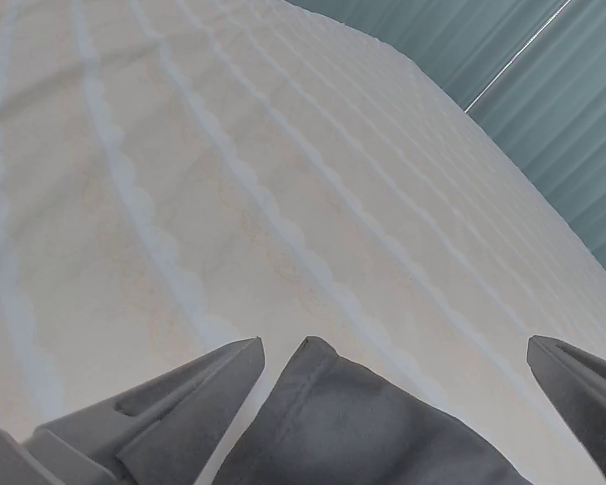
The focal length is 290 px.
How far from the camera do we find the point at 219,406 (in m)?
0.080

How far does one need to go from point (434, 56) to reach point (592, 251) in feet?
4.326

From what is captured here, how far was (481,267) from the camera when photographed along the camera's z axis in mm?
279

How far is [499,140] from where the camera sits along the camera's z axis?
1.108m

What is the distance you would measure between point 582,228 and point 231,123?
61.64 inches

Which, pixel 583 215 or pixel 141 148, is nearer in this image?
pixel 141 148

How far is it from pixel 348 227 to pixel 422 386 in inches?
4.97

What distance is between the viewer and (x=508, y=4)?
806mm

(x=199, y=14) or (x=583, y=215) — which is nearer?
(x=199, y=14)

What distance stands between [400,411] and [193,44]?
0.373 meters

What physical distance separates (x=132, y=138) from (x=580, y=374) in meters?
0.246

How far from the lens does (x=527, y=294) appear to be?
0.295 metres

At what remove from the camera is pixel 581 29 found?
63.3cm

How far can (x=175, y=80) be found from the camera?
228mm

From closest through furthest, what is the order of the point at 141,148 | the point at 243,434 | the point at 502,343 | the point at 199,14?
the point at 243,434
the point at 141,148
the point at 502,343
the point at 199,14

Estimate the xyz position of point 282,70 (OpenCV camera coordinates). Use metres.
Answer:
(-0.036, -0.216, 0.338)

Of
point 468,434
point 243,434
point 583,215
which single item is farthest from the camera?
point 583,215

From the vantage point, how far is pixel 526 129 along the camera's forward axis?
99.2 cm

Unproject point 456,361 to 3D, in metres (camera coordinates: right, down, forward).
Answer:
(0.108, 0.093, 0.188)

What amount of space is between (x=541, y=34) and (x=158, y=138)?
1.512 meters

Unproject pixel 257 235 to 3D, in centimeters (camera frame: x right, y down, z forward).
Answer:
(-2.8, -0.4, 18.4)

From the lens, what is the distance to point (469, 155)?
0.539 meters

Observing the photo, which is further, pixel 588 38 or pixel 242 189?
pixel 588 38
